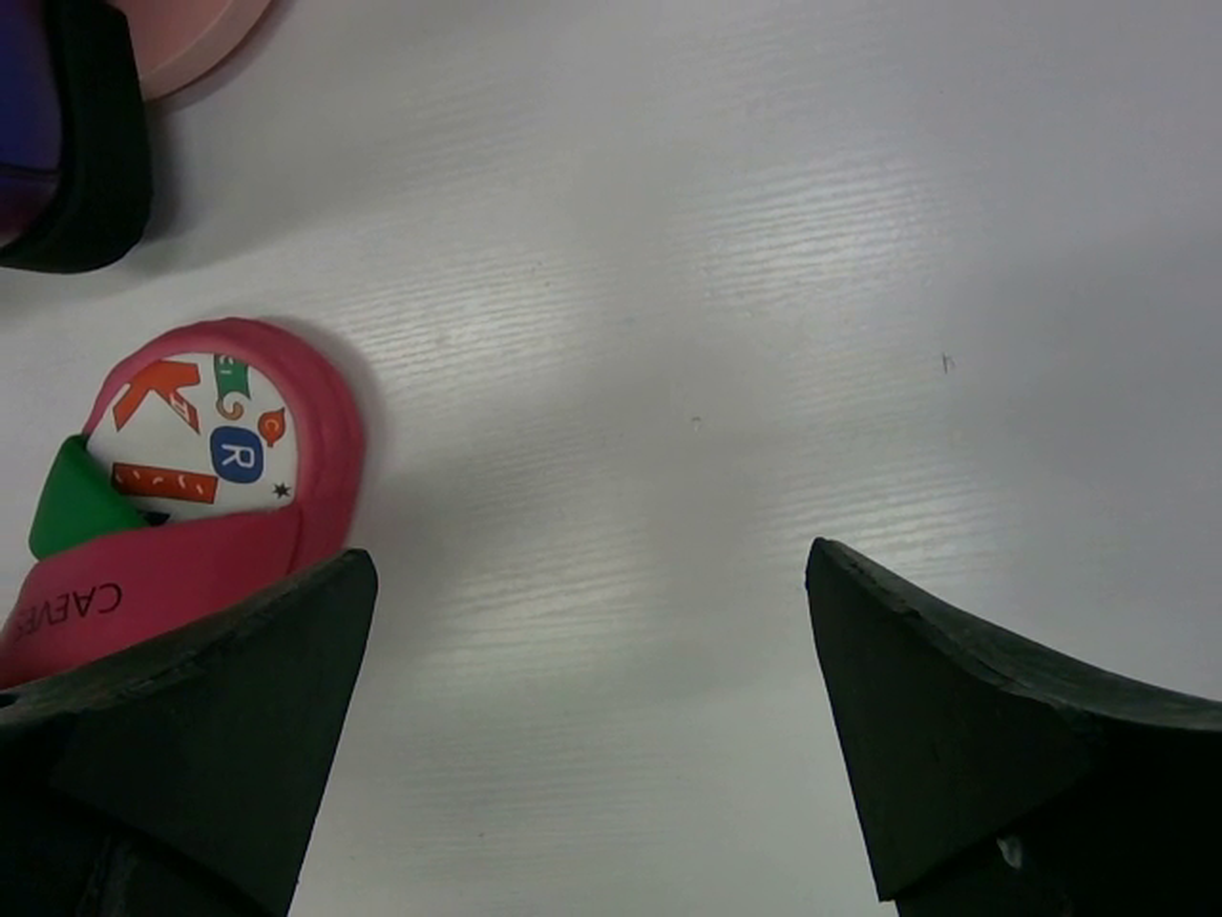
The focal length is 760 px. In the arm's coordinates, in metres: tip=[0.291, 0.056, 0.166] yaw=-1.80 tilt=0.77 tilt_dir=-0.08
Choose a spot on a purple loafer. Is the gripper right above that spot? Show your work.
Purple loafer: at (67, 134)
Where the gripper would land: (653, 472)
Offset right in the image: about -0.176 m
Offset up in the image: about 0.114 m
Image right, in the arm's axes = (cos(yaw), sin(yaw)) = (cos(-1.80), sin(-1.80)) = (-0.227, -0.974)
Image up, in the arm's axes = (-sin(yaw), cos(yaw)) = (0.974, -0.227)
Move = offset right * image right + offset up * image up = -0.176 * (-0.227, -0.974) + 0.114 * (0.974, -0.227) = (0.151, 0.146) m
Target = tip + move = (0.291, 0.056) + (0.151, 0.146) = (0.442, 0.202) m
Distance to move = sqrt(0.151^2 + 0.146^2) = 0.210 m
Lined up (within 0.02 m)? 0.210 >= 0.02, so no
